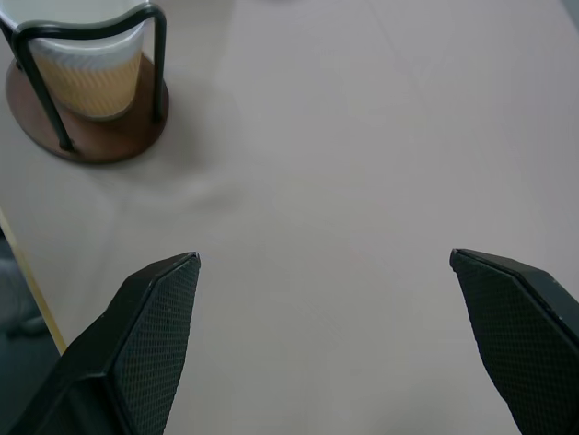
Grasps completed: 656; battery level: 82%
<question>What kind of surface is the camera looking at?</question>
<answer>It is looking at a plain, light-coloured tabletop.</answer>
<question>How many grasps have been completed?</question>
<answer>656 grasps</answer>
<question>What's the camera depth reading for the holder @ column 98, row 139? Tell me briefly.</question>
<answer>About 0.262m.</answer>
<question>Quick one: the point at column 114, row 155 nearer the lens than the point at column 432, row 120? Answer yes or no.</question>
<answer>yes</answer>
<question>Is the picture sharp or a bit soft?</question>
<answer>A bit soft and grainy</answer>
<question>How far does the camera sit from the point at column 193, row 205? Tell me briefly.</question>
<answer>Roughly 0.284m.</answer>
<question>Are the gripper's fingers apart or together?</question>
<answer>Apart, the gripper is open</answer>
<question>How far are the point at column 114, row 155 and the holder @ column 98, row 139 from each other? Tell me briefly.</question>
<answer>0.015m</answer>
